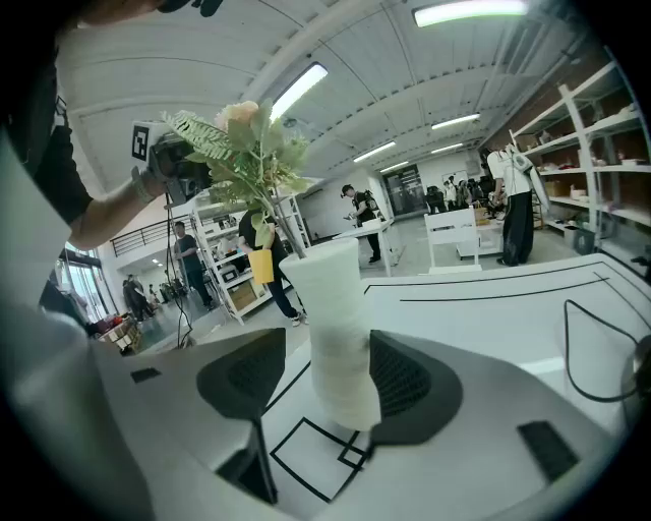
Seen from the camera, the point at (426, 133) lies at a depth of 331 cm.
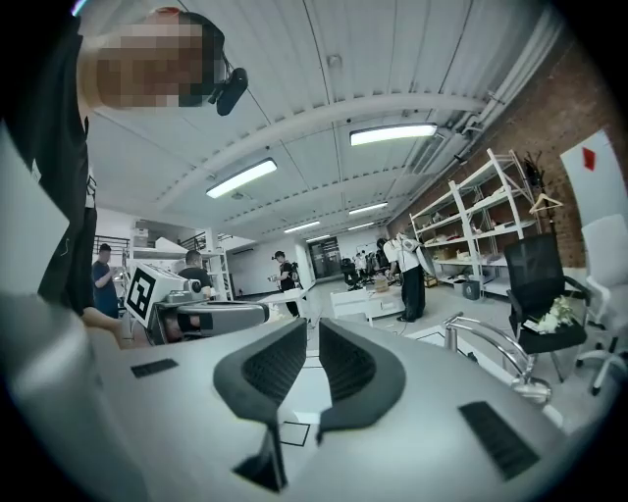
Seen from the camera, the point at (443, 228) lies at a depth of 306 cm.
